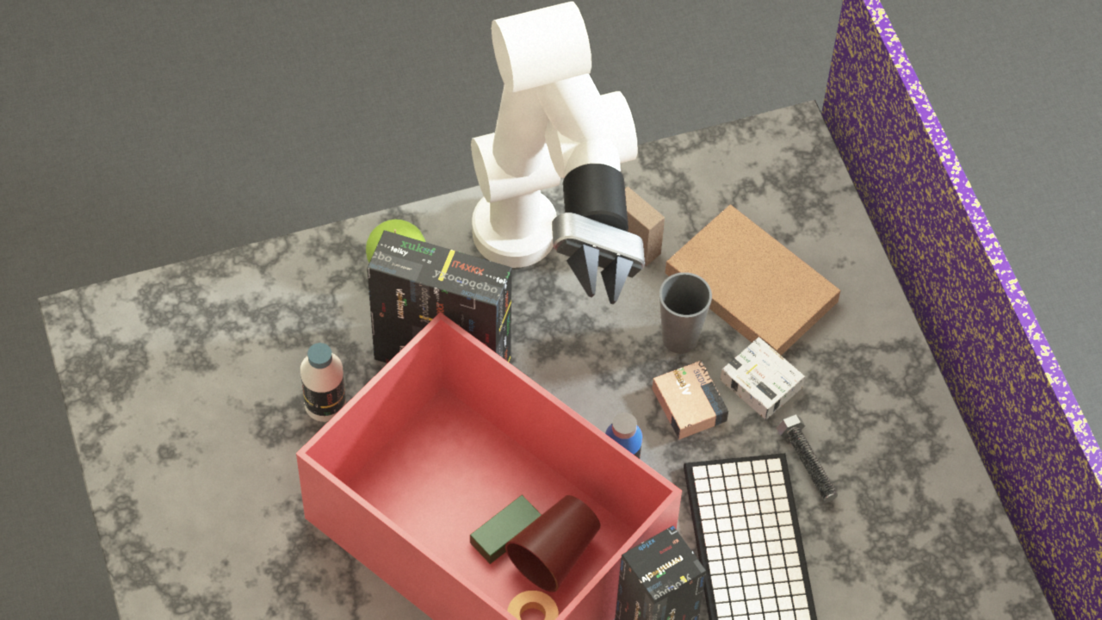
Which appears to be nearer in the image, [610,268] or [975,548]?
[610,268]

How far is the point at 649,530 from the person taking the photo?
2.985m

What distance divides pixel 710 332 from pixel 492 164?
0.373m

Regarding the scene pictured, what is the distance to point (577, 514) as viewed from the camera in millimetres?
3084

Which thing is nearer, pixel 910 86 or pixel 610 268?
pixel 610 268

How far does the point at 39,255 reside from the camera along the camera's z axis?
4210 mm

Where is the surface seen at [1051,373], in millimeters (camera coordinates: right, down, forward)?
(590, 75, 2986)

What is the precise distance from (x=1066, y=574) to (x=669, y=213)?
0.724 m

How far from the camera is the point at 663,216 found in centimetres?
329.8

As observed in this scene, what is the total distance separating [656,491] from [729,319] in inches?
14.22

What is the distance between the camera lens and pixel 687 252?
334.0 centimetres

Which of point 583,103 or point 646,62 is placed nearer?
point 583,103

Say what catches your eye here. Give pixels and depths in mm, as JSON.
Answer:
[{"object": "box", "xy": [755, 281], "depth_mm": 3319}, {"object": "cup", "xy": [684, 310], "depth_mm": 3291}]

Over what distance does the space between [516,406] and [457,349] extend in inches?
3.99

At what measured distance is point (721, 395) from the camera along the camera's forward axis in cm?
326.3

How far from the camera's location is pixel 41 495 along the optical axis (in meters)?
3.978

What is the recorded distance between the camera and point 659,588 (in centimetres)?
289.9

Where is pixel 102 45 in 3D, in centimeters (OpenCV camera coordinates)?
(-78.5, -46.4, 444.0)
